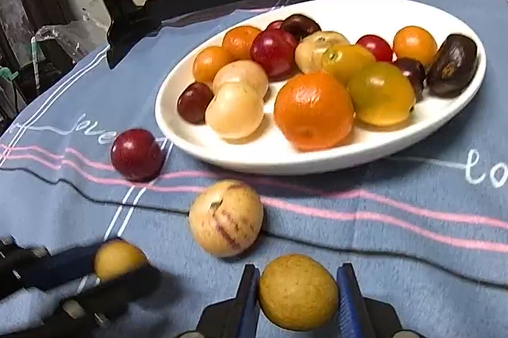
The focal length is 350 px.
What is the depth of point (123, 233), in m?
0.213
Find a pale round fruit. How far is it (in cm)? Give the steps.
Position in the image: (226, 218)
Endpoints: (199, 246), (254, 191)
Apparent size = sqrt((254 - 199)^2 + (246 - 191)^2) = 78 px
True size: about 4.0 cm
Depth = focal length * true size / apparent size = 350 * 4.0 / 78 = 17.9 cm
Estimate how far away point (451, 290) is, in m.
0.139
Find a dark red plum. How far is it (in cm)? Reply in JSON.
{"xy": [136, 154], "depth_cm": 22.9}
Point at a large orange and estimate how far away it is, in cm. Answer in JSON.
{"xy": [314, 110], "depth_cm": 18.5}
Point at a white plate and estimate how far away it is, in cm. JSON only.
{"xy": [390, 138], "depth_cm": 16.4}
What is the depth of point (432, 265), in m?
0.149
